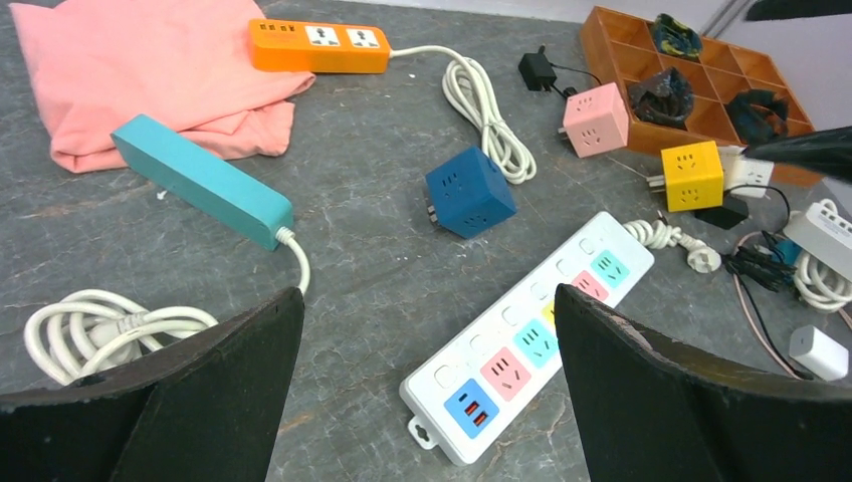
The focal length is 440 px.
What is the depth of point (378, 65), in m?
0.533
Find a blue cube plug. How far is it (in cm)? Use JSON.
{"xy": [468, 186], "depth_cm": 39.7}
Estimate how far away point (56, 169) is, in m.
0.378
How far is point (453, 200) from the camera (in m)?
0.402
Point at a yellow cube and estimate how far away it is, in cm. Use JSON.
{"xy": [690, 161], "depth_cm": 51.1}
